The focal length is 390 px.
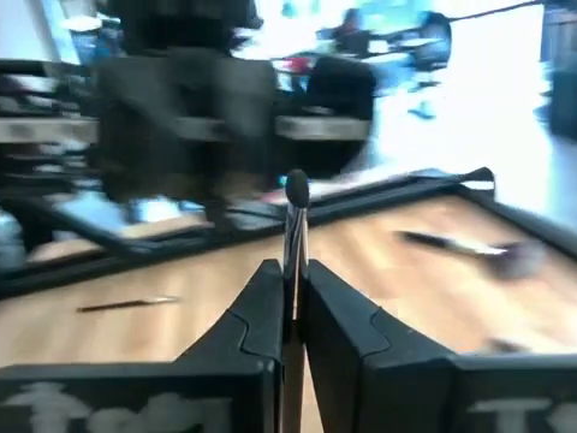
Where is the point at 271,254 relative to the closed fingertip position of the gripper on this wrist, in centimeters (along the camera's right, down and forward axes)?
(-2.8, 3.6, 44.5)

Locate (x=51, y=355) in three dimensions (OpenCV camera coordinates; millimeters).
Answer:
(-271, 159, 427)

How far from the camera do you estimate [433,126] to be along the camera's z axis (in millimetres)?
3648

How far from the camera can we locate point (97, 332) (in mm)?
452

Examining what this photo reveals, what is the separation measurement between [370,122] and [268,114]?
5.2cm

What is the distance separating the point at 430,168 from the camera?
676 millimetres

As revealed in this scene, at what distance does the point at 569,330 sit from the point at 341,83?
0.315 m

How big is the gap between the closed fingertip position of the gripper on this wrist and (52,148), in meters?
0.119

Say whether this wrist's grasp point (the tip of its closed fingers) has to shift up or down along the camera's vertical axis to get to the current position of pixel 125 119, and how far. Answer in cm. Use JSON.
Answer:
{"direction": "up", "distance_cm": 5.3}

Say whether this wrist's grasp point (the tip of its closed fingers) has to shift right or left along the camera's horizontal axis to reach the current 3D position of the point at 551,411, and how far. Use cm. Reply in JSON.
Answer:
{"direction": "right", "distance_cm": 2.1}

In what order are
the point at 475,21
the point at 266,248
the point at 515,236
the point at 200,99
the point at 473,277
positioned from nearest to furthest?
the point at 200,99 < the point at 473,277 < the point at 515,236 < the point at 266,248 < the point at 475,21

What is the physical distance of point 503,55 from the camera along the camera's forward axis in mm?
3759

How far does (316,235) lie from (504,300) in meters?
0.258

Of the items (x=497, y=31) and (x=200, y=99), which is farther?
(x=497, y=31)

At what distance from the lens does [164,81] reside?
0.487ft

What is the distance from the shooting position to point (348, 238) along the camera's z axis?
0.557m

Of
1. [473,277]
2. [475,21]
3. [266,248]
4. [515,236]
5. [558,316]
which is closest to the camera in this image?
[558,316]

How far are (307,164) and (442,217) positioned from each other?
0.432m

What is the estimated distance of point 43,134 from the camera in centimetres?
15.2

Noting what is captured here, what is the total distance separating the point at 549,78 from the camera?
2991mm

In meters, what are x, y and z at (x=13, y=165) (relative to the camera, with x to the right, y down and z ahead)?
(-0.114, -0.021, 0.153)

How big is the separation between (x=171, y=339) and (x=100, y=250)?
0.891 ft

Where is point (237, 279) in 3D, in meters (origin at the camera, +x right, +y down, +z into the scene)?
(-0.067, 0.082, 0.510)

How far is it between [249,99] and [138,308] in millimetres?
408

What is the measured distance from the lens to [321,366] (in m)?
0.083

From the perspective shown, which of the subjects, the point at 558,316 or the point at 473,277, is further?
the point at 473,277

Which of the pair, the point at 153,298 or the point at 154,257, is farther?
the point at 154,257
